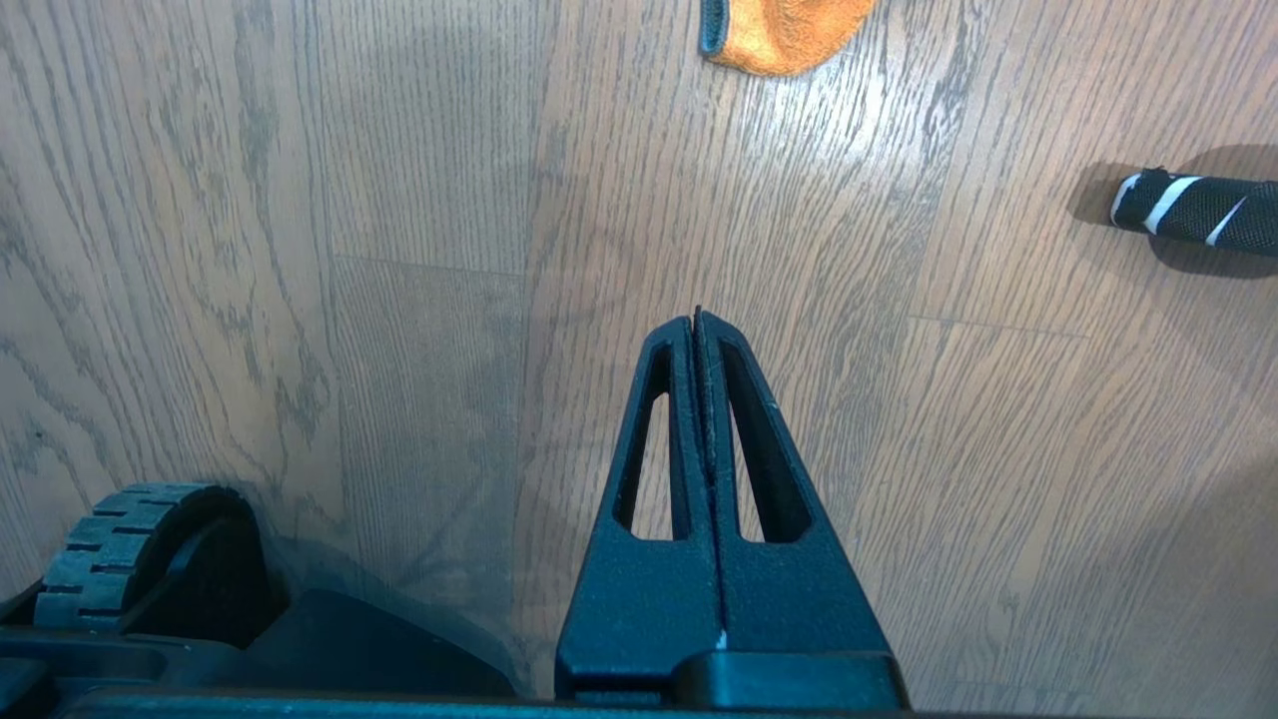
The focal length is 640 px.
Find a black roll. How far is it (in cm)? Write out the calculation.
Pixel: (1193, 210)
Endpoints: (1192, 243), (1200, 175)
Apparent size = sqrt((1200 - 1192)^2 + (243 - 175)^2) = 68 px
True size ≈ 3.6 cm
Depth = focal length * true size / apparent size = 640 * 3.6 / 68 = 33.9 cm
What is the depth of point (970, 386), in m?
0.450
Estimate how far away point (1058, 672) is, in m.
0.548
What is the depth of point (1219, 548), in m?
0.499
